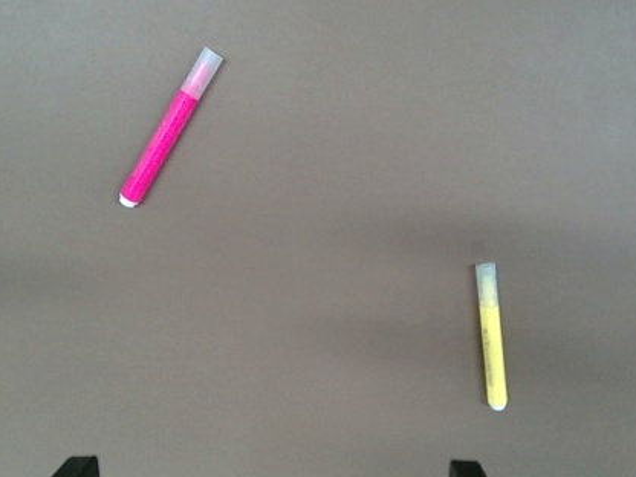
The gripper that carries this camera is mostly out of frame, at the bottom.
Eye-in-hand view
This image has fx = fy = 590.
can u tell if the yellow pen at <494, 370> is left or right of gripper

The answer is right.

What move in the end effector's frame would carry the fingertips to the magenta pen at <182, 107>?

Go 88 millimetres to the left, 139 millimetres up and 289 millimetres forward.

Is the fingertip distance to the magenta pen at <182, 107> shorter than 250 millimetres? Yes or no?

No.

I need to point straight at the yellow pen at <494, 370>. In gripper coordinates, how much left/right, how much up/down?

The in-plane displacement from the gripper axis to the yellow pen at <494, 370> amounts to 162 millimetres to the right and 74 millimetres down.

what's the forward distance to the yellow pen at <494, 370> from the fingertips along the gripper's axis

332 millimetres more.

